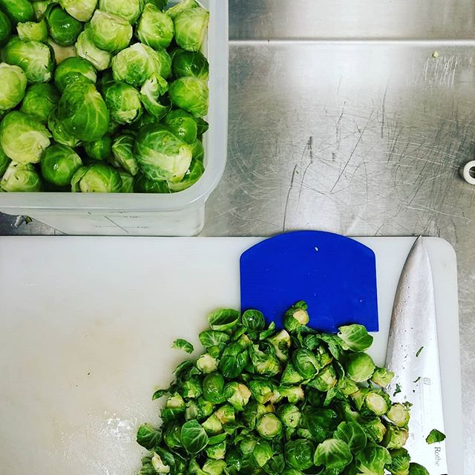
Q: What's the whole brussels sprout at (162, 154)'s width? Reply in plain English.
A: I'd estimate 0.048 meters.
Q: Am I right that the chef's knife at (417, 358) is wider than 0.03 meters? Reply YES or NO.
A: YES
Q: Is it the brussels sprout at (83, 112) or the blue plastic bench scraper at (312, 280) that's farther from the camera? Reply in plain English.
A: The blue plastic bench scraper, I'd say.
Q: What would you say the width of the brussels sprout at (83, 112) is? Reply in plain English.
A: It measures about 0.036 meters.
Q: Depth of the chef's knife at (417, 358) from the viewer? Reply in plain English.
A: 0.693 meters, roughly.
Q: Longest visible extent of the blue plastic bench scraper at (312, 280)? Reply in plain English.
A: Looks like 0.121 meters.
